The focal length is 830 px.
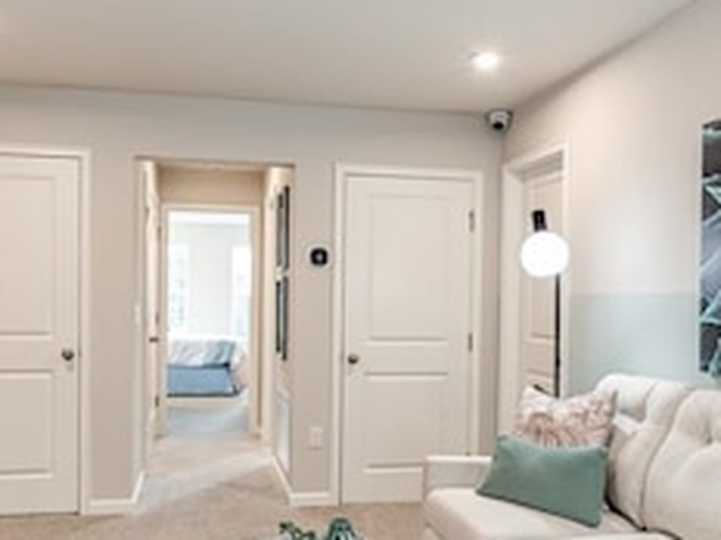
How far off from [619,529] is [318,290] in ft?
8.64

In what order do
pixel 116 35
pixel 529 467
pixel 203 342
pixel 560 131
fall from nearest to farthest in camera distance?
1. pixel 529 467
2. pixel 116 35
3. pixel 560 131
4. pixel 203 342

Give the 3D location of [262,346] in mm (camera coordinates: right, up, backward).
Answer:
(-868, -680, -7276)

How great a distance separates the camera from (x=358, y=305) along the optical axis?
5128 millimetres

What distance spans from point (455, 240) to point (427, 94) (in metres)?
0.95

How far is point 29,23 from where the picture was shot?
11.9ft

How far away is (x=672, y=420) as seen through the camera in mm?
2970

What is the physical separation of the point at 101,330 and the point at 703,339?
3.23 m

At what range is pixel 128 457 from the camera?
189 inches

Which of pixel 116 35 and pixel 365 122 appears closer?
pixel 116 35

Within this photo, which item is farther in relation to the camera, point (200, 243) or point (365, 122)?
point (200, 243)

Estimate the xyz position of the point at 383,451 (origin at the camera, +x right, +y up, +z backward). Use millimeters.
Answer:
(139, -1142, -5161)

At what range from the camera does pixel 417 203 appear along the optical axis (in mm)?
5239

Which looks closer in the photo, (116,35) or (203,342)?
(116,35)

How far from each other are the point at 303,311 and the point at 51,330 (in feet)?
4.80

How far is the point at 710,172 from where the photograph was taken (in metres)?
3.15

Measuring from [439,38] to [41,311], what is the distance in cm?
266

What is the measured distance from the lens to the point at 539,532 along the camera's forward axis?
9.18 ft

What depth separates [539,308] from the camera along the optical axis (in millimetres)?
4919

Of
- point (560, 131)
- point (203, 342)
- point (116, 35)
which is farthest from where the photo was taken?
point (203, 342)

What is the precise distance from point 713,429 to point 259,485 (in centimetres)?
340

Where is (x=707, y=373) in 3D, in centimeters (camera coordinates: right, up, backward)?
(129, -40, -313)

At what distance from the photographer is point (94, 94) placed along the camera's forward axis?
4.80 m
